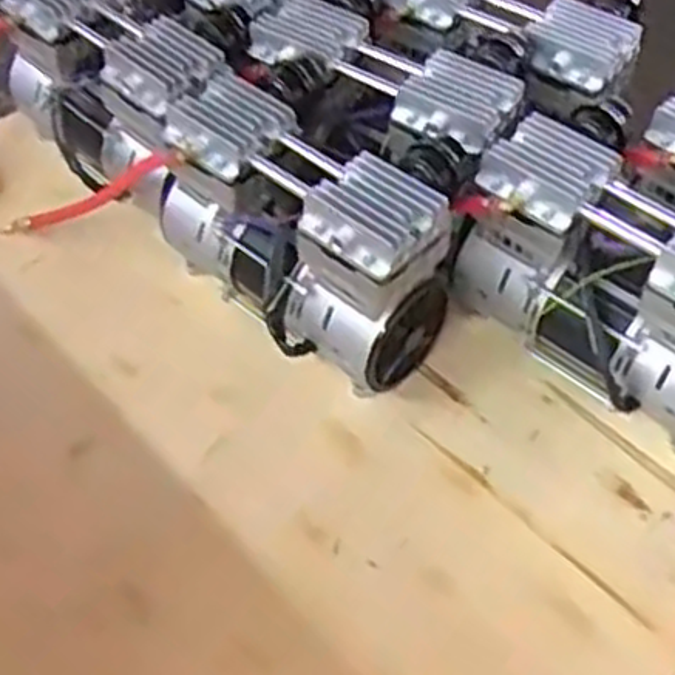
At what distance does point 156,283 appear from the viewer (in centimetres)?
105.8

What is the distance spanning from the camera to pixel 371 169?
0.934m

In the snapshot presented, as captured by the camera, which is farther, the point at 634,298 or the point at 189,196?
the point at 189,196

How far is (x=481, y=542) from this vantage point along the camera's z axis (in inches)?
36.62

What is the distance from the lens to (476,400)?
1.030 meters

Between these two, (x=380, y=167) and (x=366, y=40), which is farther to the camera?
(x=366, y=40)

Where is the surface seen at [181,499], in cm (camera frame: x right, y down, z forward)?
(-13.6, 14.1, 89.4)

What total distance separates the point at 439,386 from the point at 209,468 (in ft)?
0.818

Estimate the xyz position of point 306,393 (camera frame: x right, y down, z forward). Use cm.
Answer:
(-3.1, 5.4, 100.7)

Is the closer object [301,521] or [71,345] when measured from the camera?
[301,521]

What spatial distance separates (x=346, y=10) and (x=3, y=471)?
0.636 metres

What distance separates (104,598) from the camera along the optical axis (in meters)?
0.892

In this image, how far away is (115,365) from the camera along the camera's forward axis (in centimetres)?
100.2

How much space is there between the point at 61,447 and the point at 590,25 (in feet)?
2.317

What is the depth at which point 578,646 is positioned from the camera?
864 mm

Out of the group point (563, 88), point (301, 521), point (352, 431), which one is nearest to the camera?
point (301, 521)

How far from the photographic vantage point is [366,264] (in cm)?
90.2

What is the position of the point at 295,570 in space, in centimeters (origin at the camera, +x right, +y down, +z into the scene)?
(-3.5, 19.4, 86.2)

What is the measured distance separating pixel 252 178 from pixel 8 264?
0.339 metres

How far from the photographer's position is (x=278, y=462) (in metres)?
0.953

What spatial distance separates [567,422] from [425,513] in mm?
184

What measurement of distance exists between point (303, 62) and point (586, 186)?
1.055 ft

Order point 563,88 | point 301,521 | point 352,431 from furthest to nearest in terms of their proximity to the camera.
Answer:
1. point 563,88
2. point 352,431
3. point 301,521
